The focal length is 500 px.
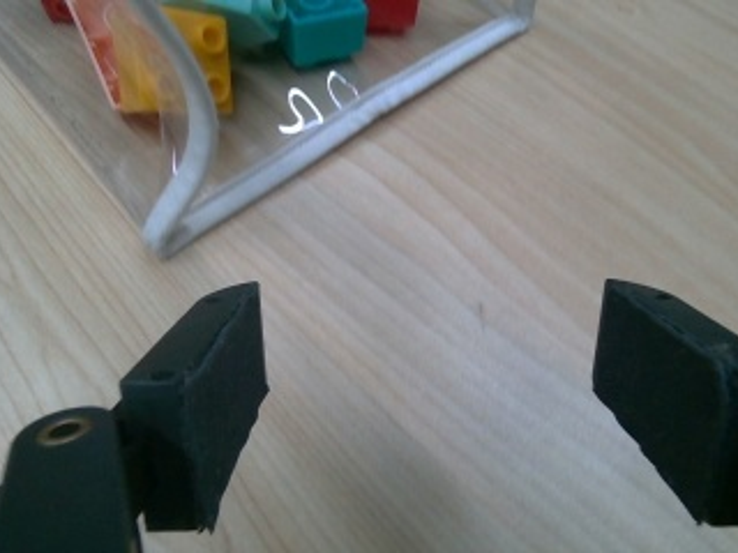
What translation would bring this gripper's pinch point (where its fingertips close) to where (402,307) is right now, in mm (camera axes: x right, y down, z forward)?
(-2, 3, 51)

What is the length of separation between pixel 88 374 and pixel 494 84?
19.1 centimetres

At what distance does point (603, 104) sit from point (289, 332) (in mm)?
172

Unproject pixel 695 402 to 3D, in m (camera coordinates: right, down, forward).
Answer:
(0.046, 0.018, 0.068)

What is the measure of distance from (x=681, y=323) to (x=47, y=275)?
170 millimetres

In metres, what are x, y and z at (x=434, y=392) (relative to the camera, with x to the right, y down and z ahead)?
(0.020, 0.035, 0.151)

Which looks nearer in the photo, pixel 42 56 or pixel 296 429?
pixel 296 429

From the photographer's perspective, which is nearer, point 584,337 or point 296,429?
point 296,429

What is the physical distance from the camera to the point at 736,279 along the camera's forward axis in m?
0.18

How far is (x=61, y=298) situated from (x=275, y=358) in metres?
0.07

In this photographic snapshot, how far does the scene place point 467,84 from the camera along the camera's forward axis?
21.8 centimetres

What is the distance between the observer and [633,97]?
224 mm

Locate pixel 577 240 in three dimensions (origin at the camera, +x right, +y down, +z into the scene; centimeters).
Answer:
(7.7, -1.3, 18.2)

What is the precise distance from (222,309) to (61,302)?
98 millimetres

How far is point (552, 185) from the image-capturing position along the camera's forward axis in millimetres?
194

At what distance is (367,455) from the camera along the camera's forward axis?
0.461ft

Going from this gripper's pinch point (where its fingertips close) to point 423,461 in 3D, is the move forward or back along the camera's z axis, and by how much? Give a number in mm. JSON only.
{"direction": "forward", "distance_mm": 29}

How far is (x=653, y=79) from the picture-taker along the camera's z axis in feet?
0.76

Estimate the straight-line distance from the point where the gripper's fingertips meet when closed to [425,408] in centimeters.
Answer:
4.8

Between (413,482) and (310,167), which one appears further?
(310,167)

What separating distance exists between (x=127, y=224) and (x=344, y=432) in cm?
9.9

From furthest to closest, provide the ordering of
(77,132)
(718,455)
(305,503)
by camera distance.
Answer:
(77,132)
(305,503)
(718,455)

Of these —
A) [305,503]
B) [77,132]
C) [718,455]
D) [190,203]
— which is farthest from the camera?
[77,132]

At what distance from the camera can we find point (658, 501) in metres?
0.14

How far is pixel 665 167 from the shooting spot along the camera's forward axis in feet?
0.67

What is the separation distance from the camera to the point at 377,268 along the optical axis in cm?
16.9

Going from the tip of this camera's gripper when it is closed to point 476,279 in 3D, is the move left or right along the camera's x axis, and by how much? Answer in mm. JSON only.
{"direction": "right", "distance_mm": 24}
